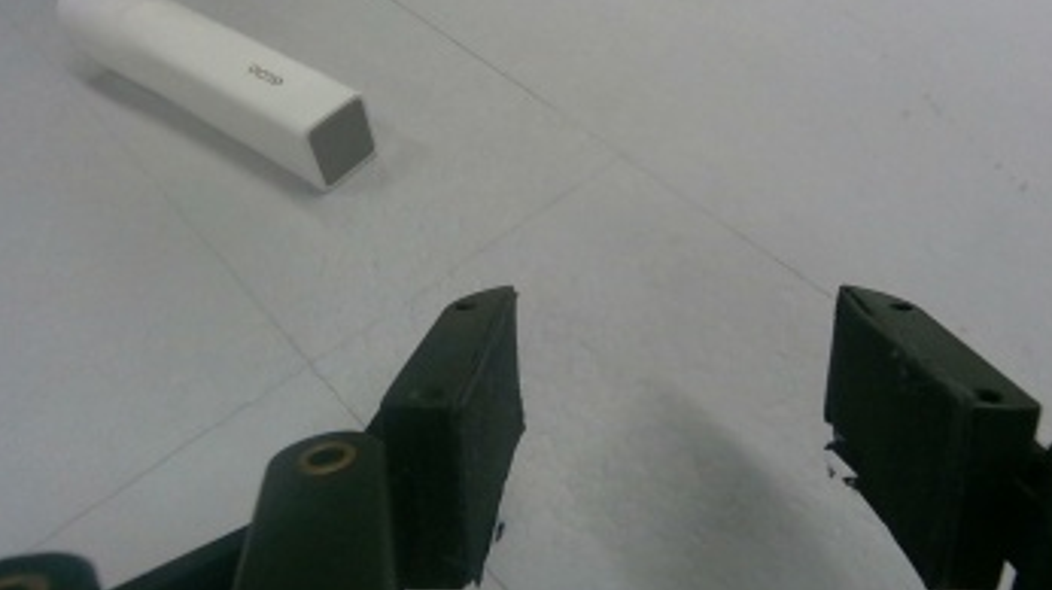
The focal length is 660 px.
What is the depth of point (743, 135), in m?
0.184
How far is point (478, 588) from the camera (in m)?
0.111
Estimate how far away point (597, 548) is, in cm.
11.6
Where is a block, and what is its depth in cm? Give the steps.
Position in the image: (217, 74)
Edge pixels: (195, 112), (237, 32)
Apparent size = sqrt((237 - 195)^2 + (112 - 32)^2) = 90 px
True size ≈ 2.3 cm
Depth = focal length * true size / apparent size = 660 * 2.3 / 90 = 16.9 cm
